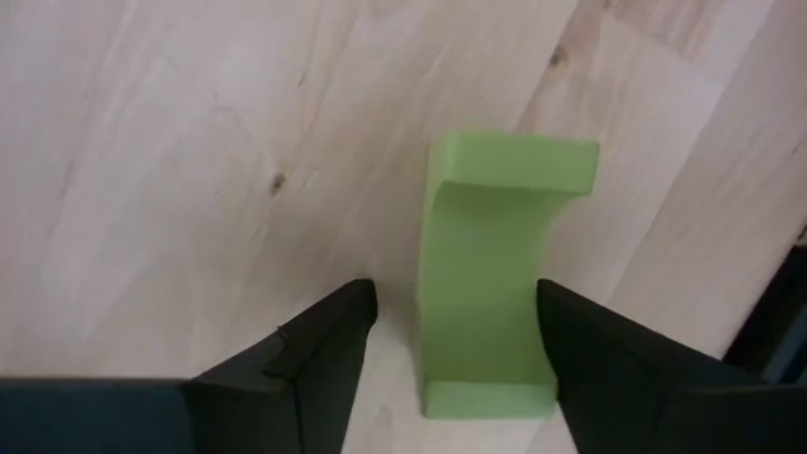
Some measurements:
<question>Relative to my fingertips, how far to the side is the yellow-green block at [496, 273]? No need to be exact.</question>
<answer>Right 10 mm.</answer>
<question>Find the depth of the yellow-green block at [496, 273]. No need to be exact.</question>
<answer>92 mm.</answer>
